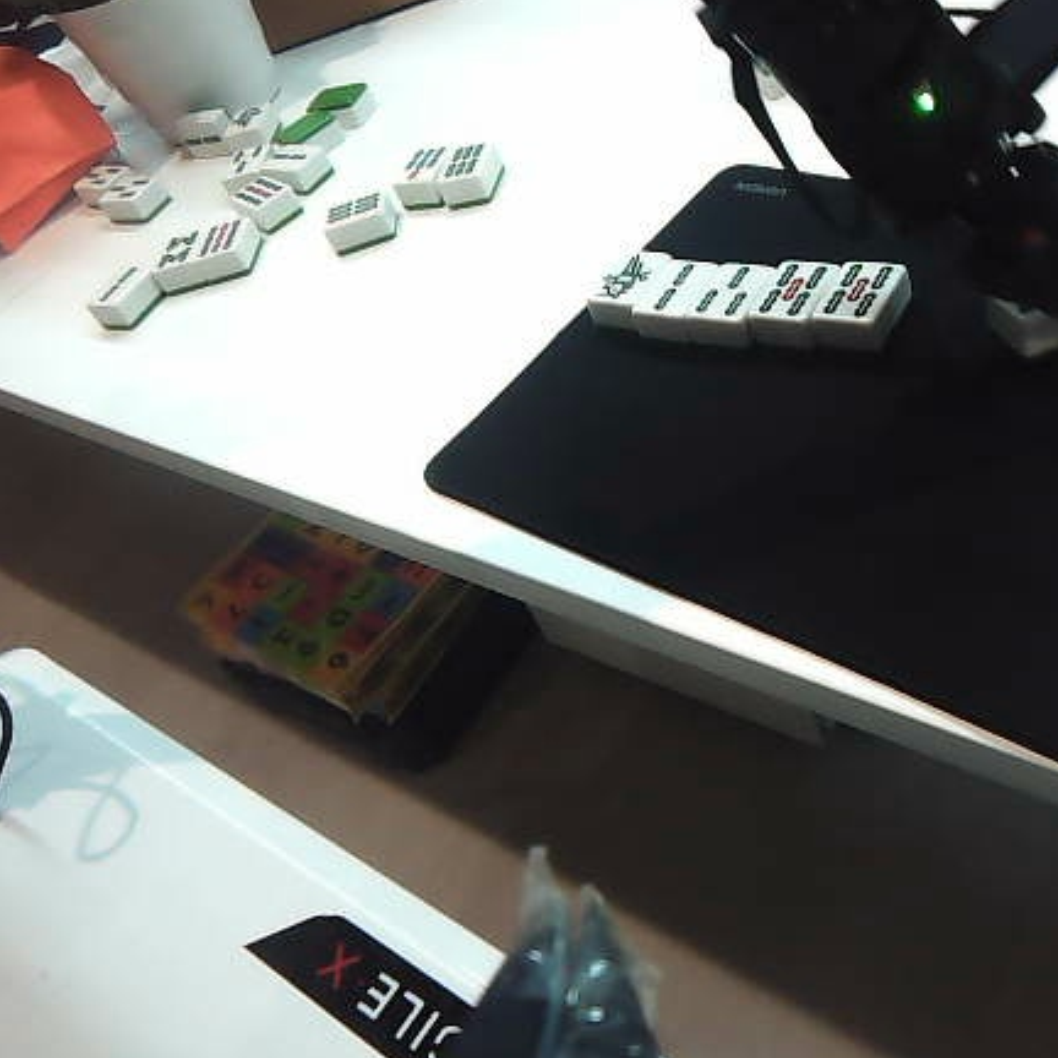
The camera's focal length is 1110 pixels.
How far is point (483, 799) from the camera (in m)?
1.34
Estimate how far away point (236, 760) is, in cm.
149.1
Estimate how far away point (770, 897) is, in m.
1.16
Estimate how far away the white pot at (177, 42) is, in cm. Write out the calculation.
Actual size ≈ 13.3 cm
Opposite edges: (113, 84), (254, 9)
Size in the image = sqrt((254 - 113)^2 + (84 - 9)^2) = 160 px
Depth = focal length * actual size / size in the image = 1110 * 13.3 / 160 = 92.3 cm
